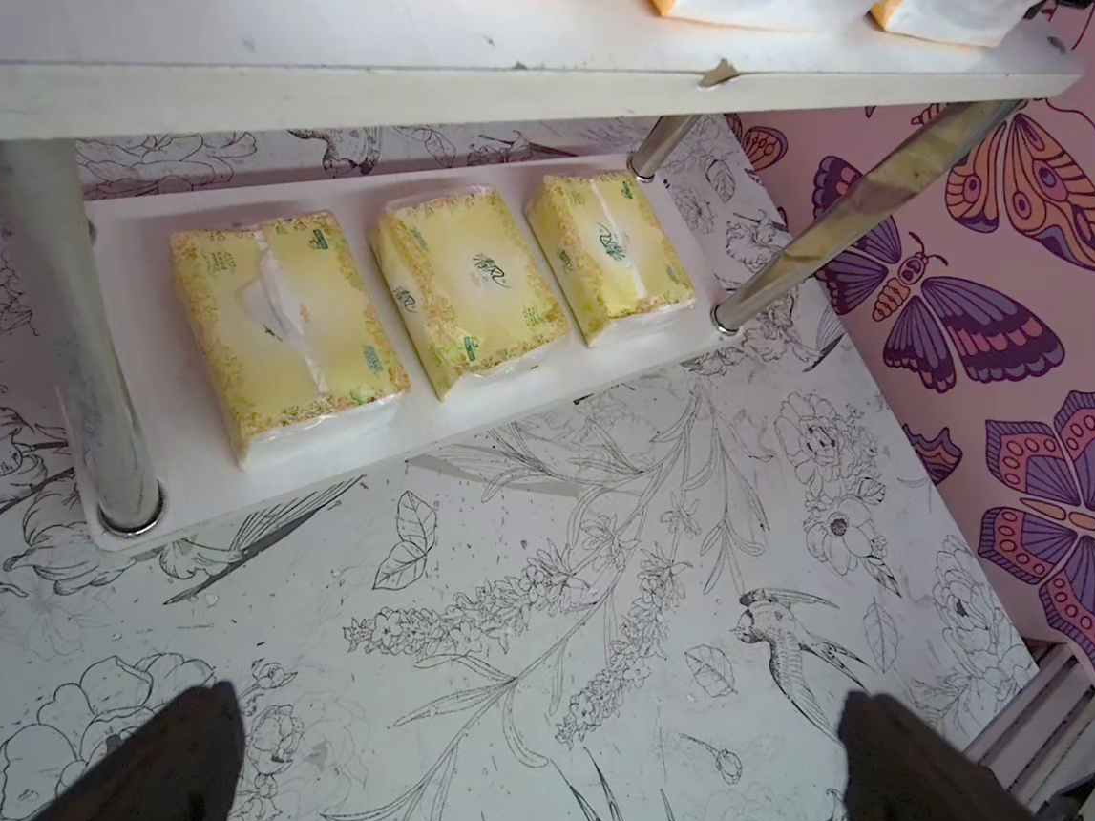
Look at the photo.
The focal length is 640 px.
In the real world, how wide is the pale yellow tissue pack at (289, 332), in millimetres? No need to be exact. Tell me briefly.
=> The estimated width of the pale yellow tissue pack at (289, 332) is 90 millimeters.
